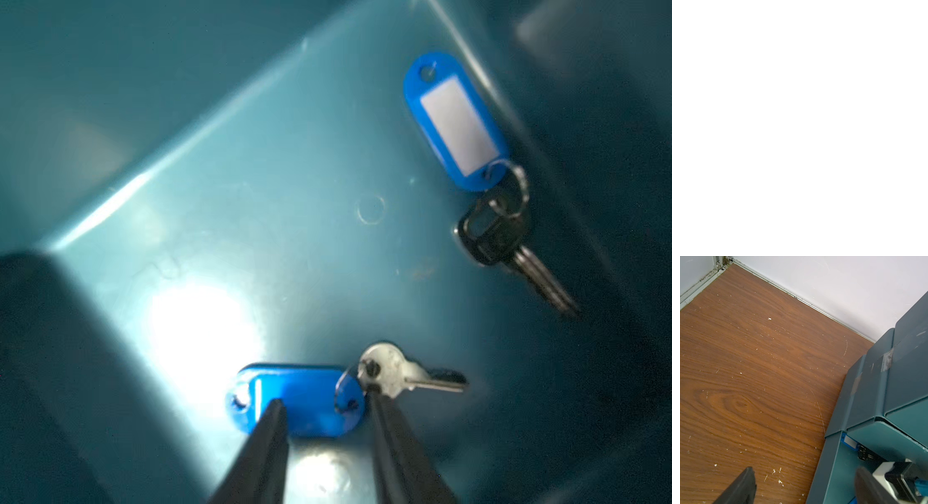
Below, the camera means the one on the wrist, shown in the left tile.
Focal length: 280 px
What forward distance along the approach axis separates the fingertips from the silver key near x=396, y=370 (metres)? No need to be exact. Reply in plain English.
The approach-axis offset between the TCP and the silver key near x=396, y=370 is 0.01 metres.
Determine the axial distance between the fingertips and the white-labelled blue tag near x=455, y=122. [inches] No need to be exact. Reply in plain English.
The approach depth from the fingertips to the white-labelled blue tag near x=455, y=122 is about 2 inches.
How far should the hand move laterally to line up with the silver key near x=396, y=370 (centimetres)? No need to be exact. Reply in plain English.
The lateral offset of the silver key near x=396, y=370 from the gripper fingertips is 2 centimetres right.
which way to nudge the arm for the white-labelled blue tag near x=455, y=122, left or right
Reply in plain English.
Compared with the jaws, the white-labelled blue tag near x=455, y=122 is off to the right.
